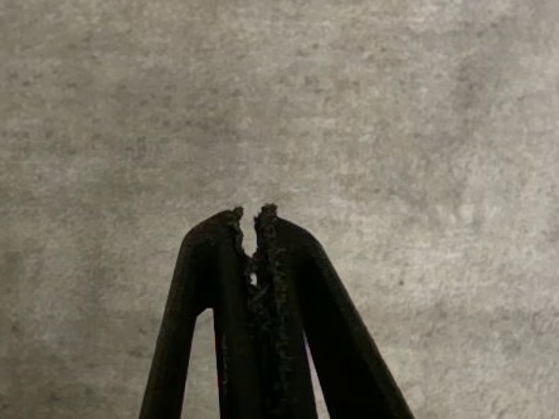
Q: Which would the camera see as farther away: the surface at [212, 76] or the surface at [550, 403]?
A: The surface at [550, 403].
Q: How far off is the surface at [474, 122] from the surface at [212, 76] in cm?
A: 14.2 cm.
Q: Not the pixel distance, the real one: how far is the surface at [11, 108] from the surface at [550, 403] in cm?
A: 35.8 cm.
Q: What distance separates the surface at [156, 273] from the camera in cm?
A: 45.9 cm.
